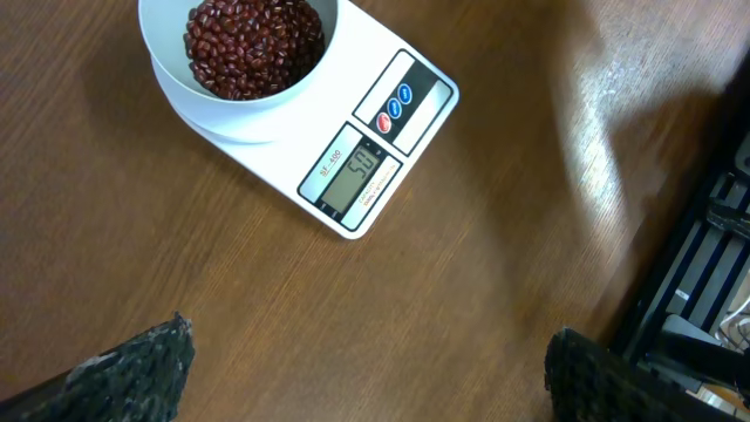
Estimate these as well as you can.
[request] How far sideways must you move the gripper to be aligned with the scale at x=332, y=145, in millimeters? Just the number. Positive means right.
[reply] -33
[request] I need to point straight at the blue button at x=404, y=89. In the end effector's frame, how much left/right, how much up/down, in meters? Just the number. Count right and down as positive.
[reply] (0.023, -0.026)
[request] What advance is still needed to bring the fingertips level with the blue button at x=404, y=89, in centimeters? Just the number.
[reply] 24.4
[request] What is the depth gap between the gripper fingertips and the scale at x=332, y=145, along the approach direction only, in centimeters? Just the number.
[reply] 21.5
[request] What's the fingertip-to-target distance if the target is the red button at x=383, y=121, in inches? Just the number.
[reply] 9.1
